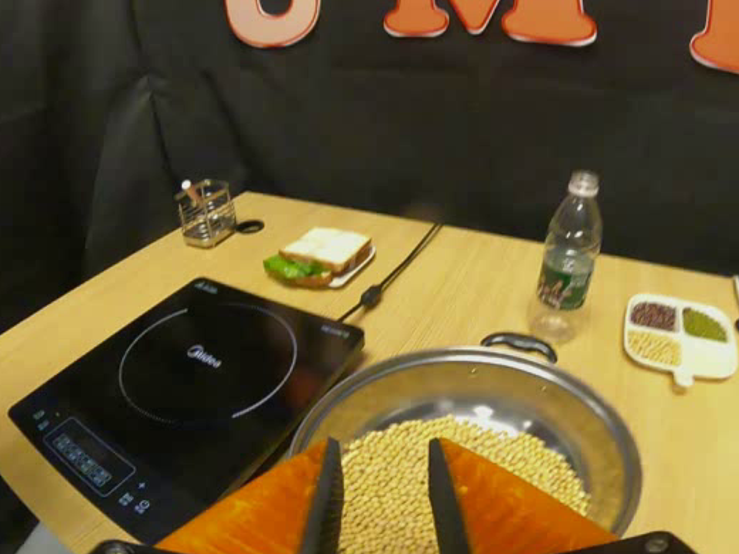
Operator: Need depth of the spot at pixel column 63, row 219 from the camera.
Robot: 92.7 cm
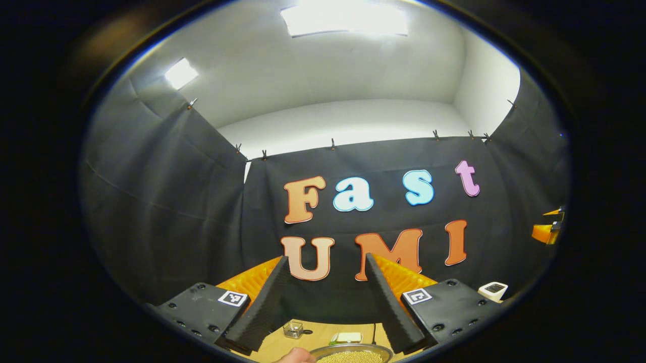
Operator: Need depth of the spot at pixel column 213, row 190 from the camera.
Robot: 82.2 cm
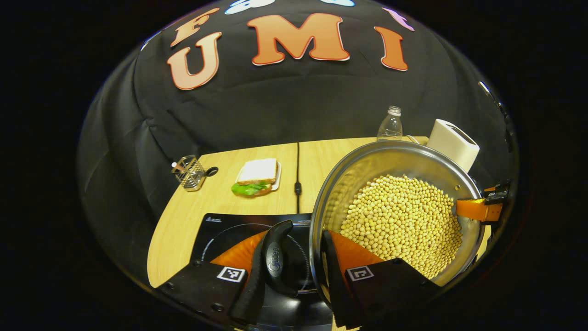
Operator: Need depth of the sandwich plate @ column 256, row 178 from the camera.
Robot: 35.8 cm
